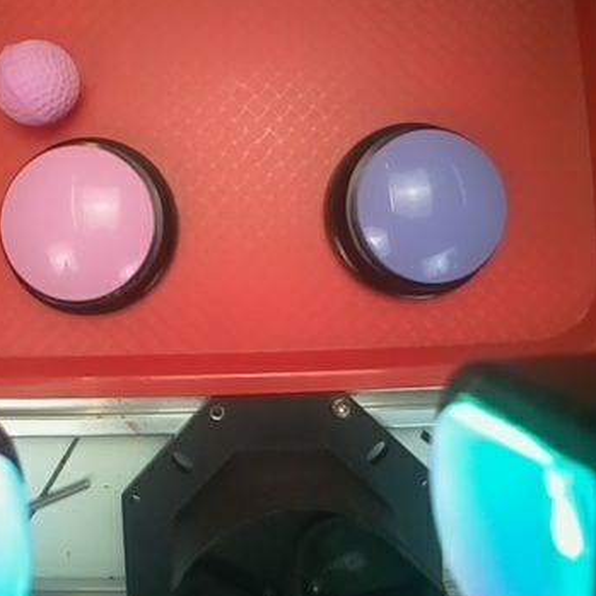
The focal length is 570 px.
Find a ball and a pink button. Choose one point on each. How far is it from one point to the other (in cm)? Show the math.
Ball: pixel (35, 82), depth ≈ 25.7 cm
Pink button: pixel (75, 224), depth ≈ 25.1 cm
Gap in the image plane ≈ 6.9 cm
Depth gap = 25.7 - 25.1 = 0.6 cm
Straight-line distance = √(gap in the image plane² + depth gap²) = √(6.9² + 0.6²) = 6.9 cm
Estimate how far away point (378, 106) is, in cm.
29.0
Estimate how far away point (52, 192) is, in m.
0.253
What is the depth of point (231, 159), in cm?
28.8
